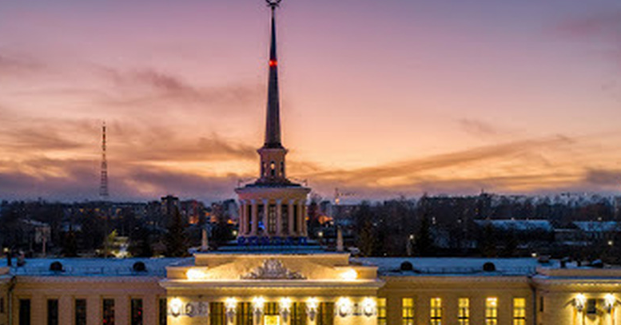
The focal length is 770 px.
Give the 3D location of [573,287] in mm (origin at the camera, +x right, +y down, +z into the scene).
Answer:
(18279, 8762, 54578)

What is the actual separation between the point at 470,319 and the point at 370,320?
8741 millimetres

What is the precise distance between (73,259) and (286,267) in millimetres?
19559

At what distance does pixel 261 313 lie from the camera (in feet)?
169

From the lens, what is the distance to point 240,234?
190 feet

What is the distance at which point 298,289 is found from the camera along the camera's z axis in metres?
51.7

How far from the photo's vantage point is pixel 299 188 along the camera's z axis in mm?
57604

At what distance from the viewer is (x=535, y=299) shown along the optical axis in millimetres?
56579

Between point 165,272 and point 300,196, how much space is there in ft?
37.6

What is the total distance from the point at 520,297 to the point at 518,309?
2.98 ft

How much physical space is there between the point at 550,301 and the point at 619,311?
4.88m

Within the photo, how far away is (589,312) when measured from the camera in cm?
5493

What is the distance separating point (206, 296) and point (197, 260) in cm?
250

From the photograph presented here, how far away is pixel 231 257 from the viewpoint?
2042 inches

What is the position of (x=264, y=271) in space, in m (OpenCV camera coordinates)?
(-3.08, 7.38, 51.61)

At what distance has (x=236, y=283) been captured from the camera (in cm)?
5136

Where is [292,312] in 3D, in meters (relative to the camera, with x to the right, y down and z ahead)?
(-1.27, 10.23, 52.28)

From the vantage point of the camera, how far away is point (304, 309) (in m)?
52.4
